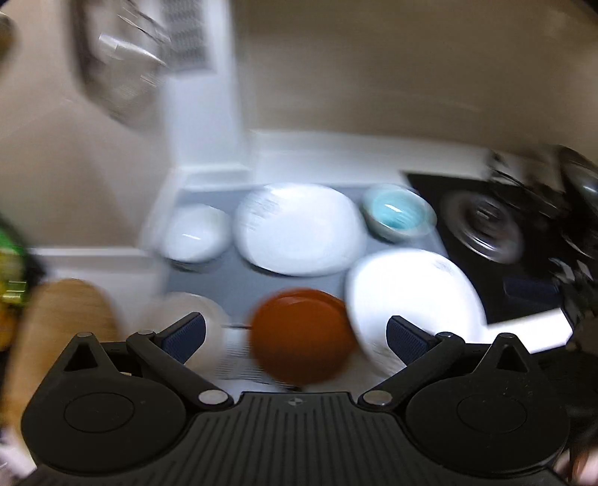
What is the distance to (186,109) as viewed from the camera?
1.435 feet

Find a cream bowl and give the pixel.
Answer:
[186,310]

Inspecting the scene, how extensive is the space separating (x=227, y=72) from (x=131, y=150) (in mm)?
205

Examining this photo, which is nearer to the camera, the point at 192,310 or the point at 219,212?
the point at 192,310

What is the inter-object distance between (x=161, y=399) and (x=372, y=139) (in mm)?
697

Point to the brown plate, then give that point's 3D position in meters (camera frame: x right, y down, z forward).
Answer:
[301,334], at (0.006, 0.113, 0.365)

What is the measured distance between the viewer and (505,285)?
412mm

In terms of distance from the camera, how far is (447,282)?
412 mm

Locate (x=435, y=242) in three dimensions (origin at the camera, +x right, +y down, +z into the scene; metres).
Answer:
(0.259, -0.016, 0.475)

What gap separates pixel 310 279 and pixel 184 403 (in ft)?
1.221

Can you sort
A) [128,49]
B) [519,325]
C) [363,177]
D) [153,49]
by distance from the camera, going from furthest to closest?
[363,177] > [519,325] > [153,49] > [128,49]

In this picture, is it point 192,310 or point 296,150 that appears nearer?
point 192,310

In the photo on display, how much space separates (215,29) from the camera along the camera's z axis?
1.076 feet

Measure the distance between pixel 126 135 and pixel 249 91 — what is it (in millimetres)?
316

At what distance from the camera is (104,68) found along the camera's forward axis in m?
0.220

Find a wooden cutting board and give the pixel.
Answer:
(56,329)

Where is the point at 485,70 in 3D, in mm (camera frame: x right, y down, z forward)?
(466, -444, 461)

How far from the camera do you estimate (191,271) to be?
432 mm

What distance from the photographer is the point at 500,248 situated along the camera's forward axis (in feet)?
1.508

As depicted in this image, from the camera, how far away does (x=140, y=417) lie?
0.048 meters
